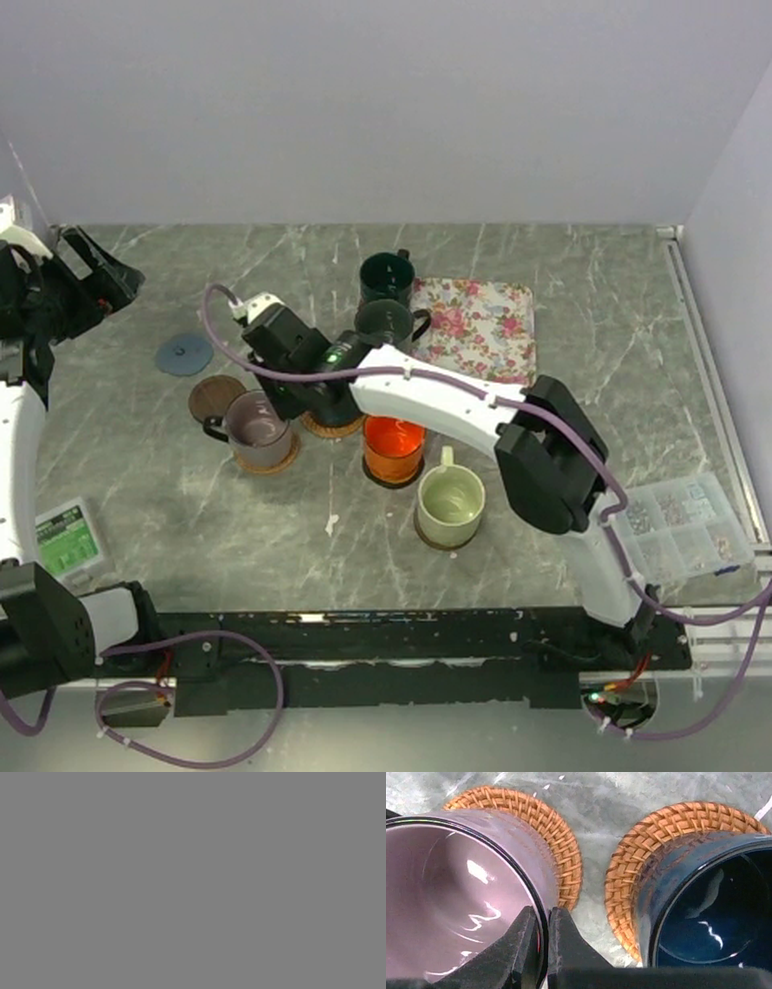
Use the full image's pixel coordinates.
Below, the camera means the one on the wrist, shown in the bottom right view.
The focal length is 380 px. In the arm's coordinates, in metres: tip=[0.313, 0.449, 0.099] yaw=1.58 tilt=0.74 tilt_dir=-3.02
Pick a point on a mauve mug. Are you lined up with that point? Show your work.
Mauve mug: pixel (421, 895)
Going straight down, the gripper lands at: (564, 879)
Offset right in the picture ≈ -0.069 m
Offset up in the picture ≈ -0.001 m
Picture right, in the arm's axes = (cos(yaw), sin(yaw)) = (cos(1.58), sin(1.58)) = (-0.009, 1.000)
Picture up, in the arm's axes = (-sin(yaw), cos(yaw)) = (-1.000, -0.009)
Move = offset right × picture right + offset up × picture up = -0.069 × (-0.009, 1.000) + (-0.001) × (-1.000, -0.009) = (0.002, -0.069) m
Goal = tip + move = (0.313, 0.449) + (0.002, -0.069) = (0.315, 0.380) m
Distance to move = √(0.002² + (-0.069)²) = 0.069 m
Lined up (within 0.02 m)? 0.069 ≥ 0.02, so no
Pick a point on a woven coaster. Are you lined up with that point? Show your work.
Woven coaster: pixel (554, 834)
Going straight down, the gripper lands at: (564, 879)
Offset right in the picture ≈ -0.006 m
Offset up in the picture ≈ 0.028 m
Picture right, in the arm's axes = (cos(yaw), sin(yaw)) = (cos(1.58), sin(1.58)) = (-0.009, 1.000)
Picture up, in the arm's axes = (-sin(yaw), cos(yaw)) = (-1.000, -0.009)
Move = offset right × picture right + offset up × picture up = -0.006 × (-0.009, 1.000) + 0.028 × (-1.000, -0.009) = (-0.028, -0.006) m
Goal = tip + move = (0.313, 0.449) + (-0.028, -0.006) = (0.285, 0.443) m
Distance to move = √((-0.028)² + (-0.006)²) = 0.029 m
Lined up (within 0.02 m)? 0.029 ≥ 0.02, so no
